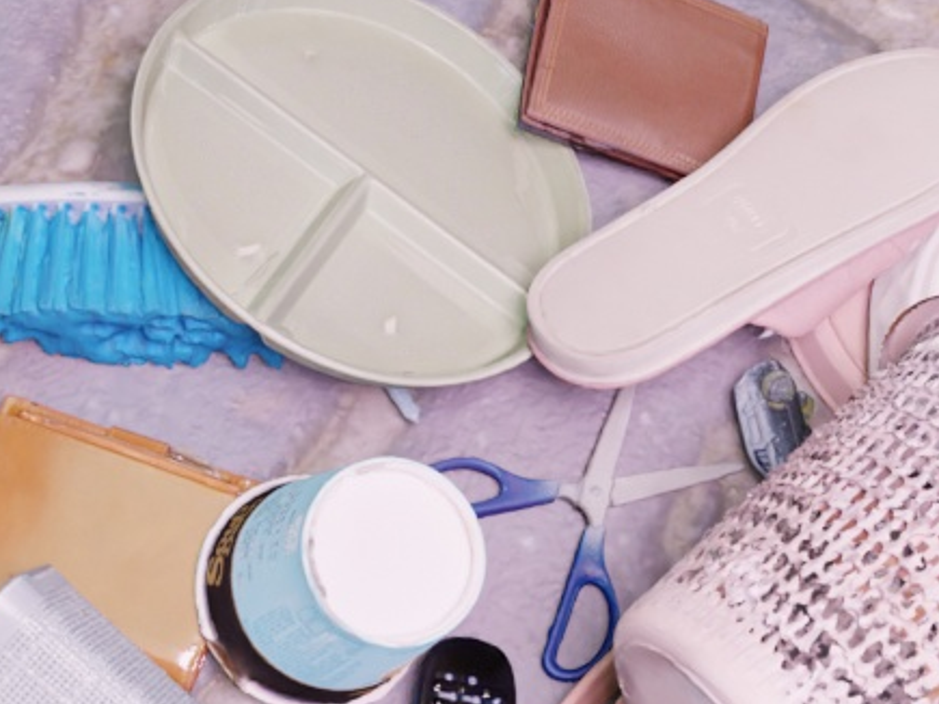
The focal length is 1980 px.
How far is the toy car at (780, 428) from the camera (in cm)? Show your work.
Opposite edges: (736, 381), (796, 451)
Actual span across the line of sight ≈ 4.5 cm
Apparent span = √((796 - 736)² + (451 - 381)²) = 92 px
Distance = focal length · actual span / apparent span = 1980 · 4.5 / 92 = 96.8 cm
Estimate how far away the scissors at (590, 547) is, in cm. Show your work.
Opposite edges: (431, 465), (741, 471)
Actual span across the line of sight ≈ 14.7 cm
Apparent span = √((741 - 431)² + (471 - 465)²) = 310 px
Distance = focal length · actual span / apparent span = 1980 · 14.7 / 310 = 93.9 cm
